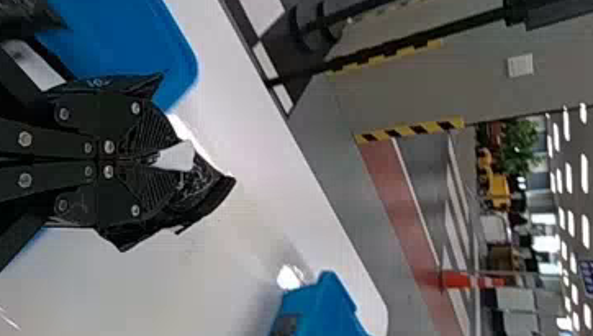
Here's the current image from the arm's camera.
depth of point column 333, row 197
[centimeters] 244.7 centimeters.
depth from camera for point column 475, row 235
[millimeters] 7739 millimeters.
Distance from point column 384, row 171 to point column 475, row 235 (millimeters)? 5481 millimeters.
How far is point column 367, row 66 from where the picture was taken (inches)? 93.3 inches.
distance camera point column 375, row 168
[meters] 3.214 meters.
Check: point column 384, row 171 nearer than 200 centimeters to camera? No.
